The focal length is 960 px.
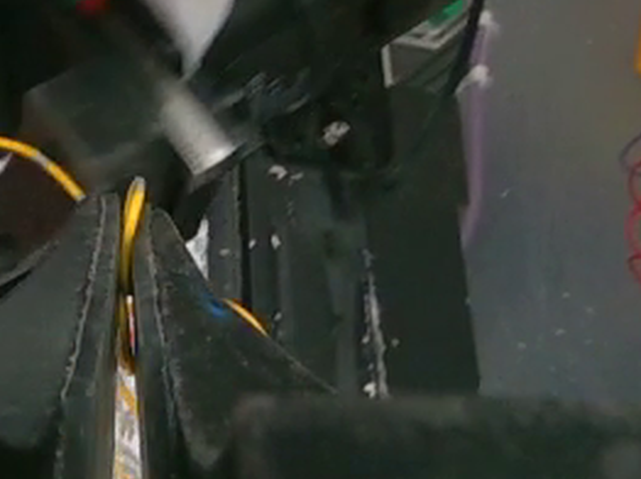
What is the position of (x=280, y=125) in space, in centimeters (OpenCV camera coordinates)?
(-2.1, -5.8, 49.3)

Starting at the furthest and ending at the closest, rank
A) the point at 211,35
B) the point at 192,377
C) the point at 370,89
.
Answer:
the point at 370,89 → the point at 211,35 → the point at 192,377

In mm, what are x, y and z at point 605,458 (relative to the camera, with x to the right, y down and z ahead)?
(9, 7, 36)

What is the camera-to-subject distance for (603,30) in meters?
0.617

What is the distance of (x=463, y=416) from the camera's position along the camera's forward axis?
0.036 m

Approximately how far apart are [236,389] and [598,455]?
0.047m

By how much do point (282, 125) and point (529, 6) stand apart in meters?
0.197

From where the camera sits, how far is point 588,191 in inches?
22.54

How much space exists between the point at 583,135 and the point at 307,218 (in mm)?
189

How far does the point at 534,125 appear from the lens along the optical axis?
0.571m

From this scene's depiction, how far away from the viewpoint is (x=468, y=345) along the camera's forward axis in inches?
19.97

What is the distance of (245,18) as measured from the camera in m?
0.196

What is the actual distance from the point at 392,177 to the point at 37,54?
33.6 centimetres

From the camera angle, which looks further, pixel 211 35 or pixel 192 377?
pixel 211 35

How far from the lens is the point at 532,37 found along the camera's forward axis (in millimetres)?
591

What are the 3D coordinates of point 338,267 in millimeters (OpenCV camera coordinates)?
(8, 13, 489)

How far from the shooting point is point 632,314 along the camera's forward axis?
0.559 meters

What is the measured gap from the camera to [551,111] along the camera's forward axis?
580mm

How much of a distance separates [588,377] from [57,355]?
1.568 ft

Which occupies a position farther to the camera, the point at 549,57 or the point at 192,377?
the point at 549,57

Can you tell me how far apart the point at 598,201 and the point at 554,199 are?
1.13 inches

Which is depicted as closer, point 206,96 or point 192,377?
point 192,377

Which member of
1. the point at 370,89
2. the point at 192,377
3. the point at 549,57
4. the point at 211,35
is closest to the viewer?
the point at 192,377
